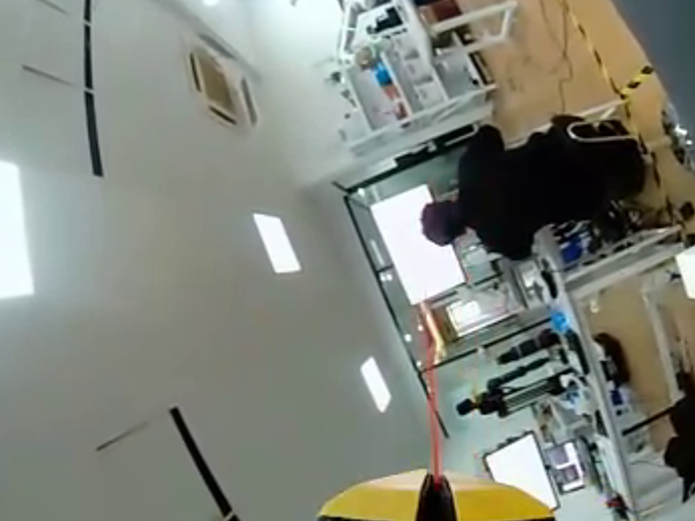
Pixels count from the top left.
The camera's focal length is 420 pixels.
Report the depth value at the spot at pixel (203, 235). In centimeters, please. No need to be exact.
284 cm

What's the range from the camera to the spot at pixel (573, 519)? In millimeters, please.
2724 mm

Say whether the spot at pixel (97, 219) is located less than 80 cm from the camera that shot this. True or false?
false

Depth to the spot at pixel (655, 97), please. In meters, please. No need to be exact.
1.42 m

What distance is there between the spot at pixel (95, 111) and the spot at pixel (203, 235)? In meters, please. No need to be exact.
1.16 m

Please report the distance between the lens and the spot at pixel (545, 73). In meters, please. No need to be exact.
2.58 m

